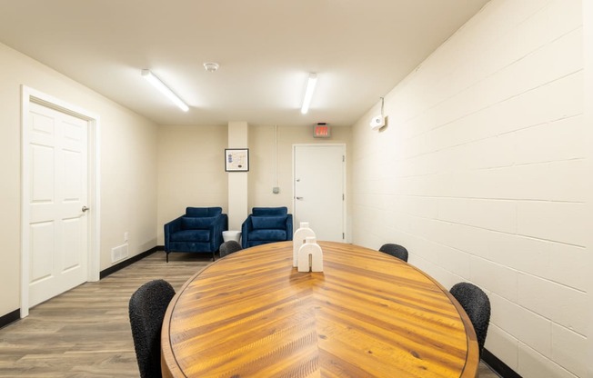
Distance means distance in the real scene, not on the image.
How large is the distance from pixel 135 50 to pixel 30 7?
0.72 metres

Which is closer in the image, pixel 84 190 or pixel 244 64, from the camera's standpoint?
pixel 244 64

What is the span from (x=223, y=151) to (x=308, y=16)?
12.6 ft

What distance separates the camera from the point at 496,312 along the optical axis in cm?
176

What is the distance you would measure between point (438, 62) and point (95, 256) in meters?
4.67

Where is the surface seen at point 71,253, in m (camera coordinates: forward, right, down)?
(3.22, -2.79, 0.80)

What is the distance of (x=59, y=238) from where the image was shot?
3051 mm

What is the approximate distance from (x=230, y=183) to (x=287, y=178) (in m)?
1.19

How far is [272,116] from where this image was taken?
4.78m

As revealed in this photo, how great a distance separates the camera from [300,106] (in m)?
4.21

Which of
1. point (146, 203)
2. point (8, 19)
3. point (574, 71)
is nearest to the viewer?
point (574, 71)

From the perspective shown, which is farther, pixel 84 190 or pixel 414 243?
pixel 84 190

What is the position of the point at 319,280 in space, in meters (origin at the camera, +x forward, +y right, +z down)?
(1.31, 0.12, 0.46)

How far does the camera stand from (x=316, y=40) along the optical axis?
2.36 metres

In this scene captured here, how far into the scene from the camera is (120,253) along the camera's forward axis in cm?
400

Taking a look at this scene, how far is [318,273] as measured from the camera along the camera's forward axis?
1.41 m

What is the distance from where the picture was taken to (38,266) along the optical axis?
2.77m

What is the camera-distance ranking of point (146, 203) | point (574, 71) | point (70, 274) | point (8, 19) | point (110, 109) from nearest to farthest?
point (574, 71), point (8, 19), point (70, 274), point (110, 109), point (146, 203)

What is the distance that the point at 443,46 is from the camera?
7.80 ft

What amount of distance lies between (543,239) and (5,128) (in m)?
4.20

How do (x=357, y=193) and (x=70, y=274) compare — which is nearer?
(x=70, y=274)

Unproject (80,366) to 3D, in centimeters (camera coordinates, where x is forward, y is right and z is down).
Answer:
(179, -149, 123)

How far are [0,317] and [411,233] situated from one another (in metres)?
3.97
